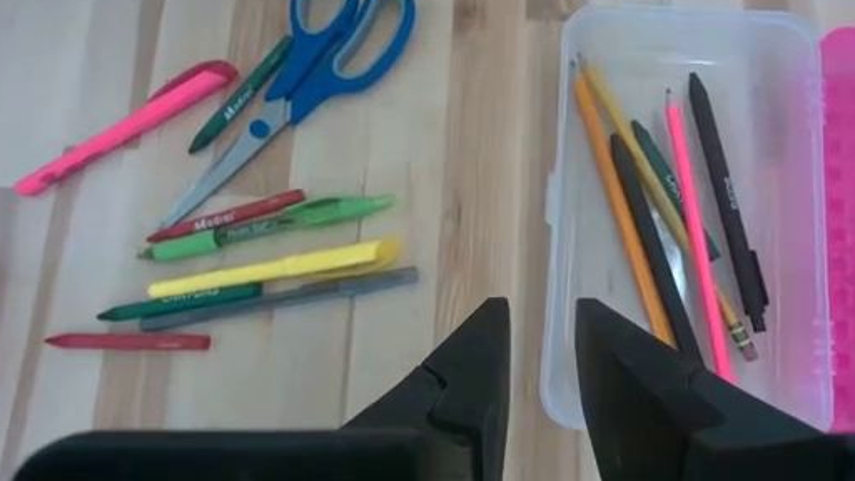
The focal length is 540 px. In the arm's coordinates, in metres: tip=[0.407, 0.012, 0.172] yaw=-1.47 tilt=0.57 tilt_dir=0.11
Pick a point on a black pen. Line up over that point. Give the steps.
Black pen: pixel (743, 256)
Spot straight below the gripper: (512, 335)
Error right in the picture ≈ 0.120 m
Error up in the picture ≈ 0.040 m
Picture right, in the arm's axes = (cos(yaw), sin(yaw)) = (cos(-1.47), sin(-1.47)) = (0.101, -0.995)
Picture up, in the arm's axes = (-sin(yaw), cos(yaw)) = (0.995, 0.101)
Move = error right × picture right + error up × picture up = 0.120 × (0.101, -0.995) + 0.040 × (0.995, 0.101) = (0.052, -0.115) m
Goal = tip + move = (0.407, 0.012) + (0.052, -0.115) = (0.459, -0.103) m
Length of the move = √(0.052² + (-0.115)²) = 0.126 m
Already lined up (within 0.02 m)? 0.126 ≥ 0.02, so no
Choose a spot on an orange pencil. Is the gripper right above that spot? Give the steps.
Orange pencil: pixel (591, 121)
Spot straight below the gripper: (512, 335)
Error right in the picture ≈ 0.044 m
Error up in the picture ≈ 0.117 m
Picture right, in the arm's axes = (cos(yaw), sin(yaw)) = (cos(-1.47), sin(-1.47)) = (0.101, -0.995)
Picture up, in the arm's axes = (-sin(yaw), cos(yaw)) = (0.995, 0.101)
Move = error right × picture right + error up × picture up = 0.044 × (0.101, -0.995) + 0.117 × (0.995, 0.101) = (0.121, -0.032) m
Goal = tip + move = (0.407, 0.012) + (0.121, -0.032) = (0.528, -0.020) m
Length of the move = √(0.121² + (-0.032)²) = 0.125 m
Lined up (within 0.02 m)? 0.125 ≥ 0.02, so no
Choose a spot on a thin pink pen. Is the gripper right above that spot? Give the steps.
Thin pink pen: pixel (673, 114)
Spot straight below the gripper: (512, 335)
Error right in the picture ≈ 0.088 m
Error up in the picture ≈ 0.120 m
Picture right, in the arm's axes = (cos(yaw), sin(yaw)) = (cos(-1.47), sin(-1.47)) = (0.101, -0.995)
Picture up, in the arm's axes = (-sin(yaw), cos(yaw)) = (0.995, 0.101)
Move = error right × picture right + error up × picture up = 0.088 × (0.101, -0.995) + 0.120 × (0.995, 0.101) = (0.128, -0.075) m
Goal = tip + move = (0.407, 0.012) + (0.128, -0.075) = (0.535, -0.063) m
Length of the move = √(0.128² + (-0.075)²) = 0.148 m
Lined up (within 0.02 m)? 0.148 ≥ 0.02, so no
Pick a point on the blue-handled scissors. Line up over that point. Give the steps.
Blue-handled scissors: pixel (309, 81)
Spot straight below the gripper: (512, 335)
Error right in the picture ≈ -0.116 m
Error up in the picture ≈ 0.141 m
Picture right, in the arm's axes = (cos(yaw), sin(yaw)) = (cos(-1.47), sin(-1.47)) = (0.101, -0.995)
Picture up, in the arm's axes = (-sin(yaw), cos(yaw)) = (0.995, 0.101)
Move = error right × picture right + error up × picture up = -0.116 × (0.101, -0.995) + 0.141 × (0.995, 0.101) = (0.129, 0.130) m
Goal = tip + move = (0.407, 0.012) + (0.129, 0.130) = (0.536, 0.142) m
Length of the move = √(0.129² + 0.130²) = 0.183 m
Already lined up (within 0.02 m)? 0.183 ≥ 0.02, so no
